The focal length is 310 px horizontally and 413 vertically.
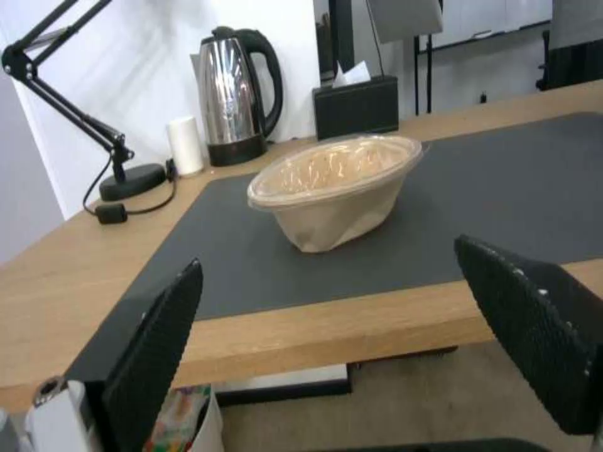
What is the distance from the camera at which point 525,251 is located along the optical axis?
0.280 metres

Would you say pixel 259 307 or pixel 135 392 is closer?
pixel 135 392

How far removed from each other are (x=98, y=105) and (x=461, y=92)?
9.482ft

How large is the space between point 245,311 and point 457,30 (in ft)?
9.040

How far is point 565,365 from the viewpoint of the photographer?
7.0 cm

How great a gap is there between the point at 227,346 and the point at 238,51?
58.5 centimetres

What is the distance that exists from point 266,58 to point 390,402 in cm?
94.3

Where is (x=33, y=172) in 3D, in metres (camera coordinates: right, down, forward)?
(-0.789, -0.126, 0.886)

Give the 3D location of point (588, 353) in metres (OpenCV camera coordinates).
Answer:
(0.060, 0.019, 0.063)

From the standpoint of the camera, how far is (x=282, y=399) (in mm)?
1162

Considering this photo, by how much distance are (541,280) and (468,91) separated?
320.7 cm

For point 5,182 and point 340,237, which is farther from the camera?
point 5,182

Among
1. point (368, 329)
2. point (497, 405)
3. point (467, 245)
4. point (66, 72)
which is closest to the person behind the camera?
point (467, 245)

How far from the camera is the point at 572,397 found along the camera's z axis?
6.9cm

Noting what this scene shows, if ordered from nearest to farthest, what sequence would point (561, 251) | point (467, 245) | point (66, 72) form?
point (467, 245) < point (561, 251) < point (66, 72)

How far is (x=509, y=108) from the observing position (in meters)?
0.735

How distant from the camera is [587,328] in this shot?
68 mm

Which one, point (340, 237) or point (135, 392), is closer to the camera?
point (135, 392)

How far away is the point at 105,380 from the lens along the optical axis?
2.77 inches

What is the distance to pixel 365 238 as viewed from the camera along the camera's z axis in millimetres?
349

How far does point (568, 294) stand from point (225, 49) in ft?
2.356

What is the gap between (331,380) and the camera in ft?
3.774

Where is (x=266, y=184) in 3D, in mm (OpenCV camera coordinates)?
(-42, -39, 361)
